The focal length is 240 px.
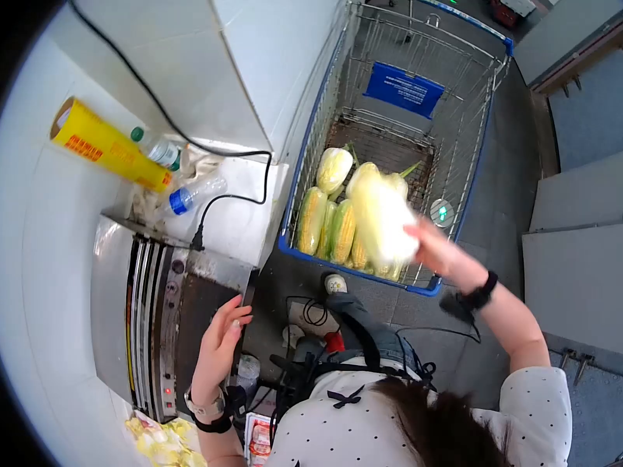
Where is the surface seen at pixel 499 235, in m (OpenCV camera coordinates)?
(1.330, 0.008, 1.322)

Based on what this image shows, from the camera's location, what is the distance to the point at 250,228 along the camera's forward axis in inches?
22.61

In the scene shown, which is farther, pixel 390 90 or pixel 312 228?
pixel 390 90

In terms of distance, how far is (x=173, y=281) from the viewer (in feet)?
1.48

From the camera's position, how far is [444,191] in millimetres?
666

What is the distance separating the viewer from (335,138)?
3.038 feet

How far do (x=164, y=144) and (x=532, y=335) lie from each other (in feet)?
2.65

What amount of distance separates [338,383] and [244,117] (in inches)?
25.40

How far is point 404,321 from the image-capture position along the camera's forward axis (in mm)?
1247

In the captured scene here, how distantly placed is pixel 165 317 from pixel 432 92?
1.05 m

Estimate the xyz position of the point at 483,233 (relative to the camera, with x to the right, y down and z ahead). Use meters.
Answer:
(1.199, -0.007, 1.368)

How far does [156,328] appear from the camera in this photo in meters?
0.41

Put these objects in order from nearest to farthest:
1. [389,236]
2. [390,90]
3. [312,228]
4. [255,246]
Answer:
[389,236] < [255,246] < [312,228] < [390,90]

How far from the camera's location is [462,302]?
1.062ft

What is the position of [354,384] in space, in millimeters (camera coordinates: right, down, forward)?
(61, 244, 326)

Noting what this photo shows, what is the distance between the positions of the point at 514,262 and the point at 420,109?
131.7 centimetres

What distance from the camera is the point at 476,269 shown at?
0.29 meters

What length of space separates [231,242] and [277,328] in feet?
3.01

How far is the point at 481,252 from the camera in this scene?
4.409 feet

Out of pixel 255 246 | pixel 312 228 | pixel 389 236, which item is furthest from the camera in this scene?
pixel 312 228

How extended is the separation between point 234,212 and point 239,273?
6.73 inches

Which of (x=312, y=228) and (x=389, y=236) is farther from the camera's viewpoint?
(x=312, y=228)
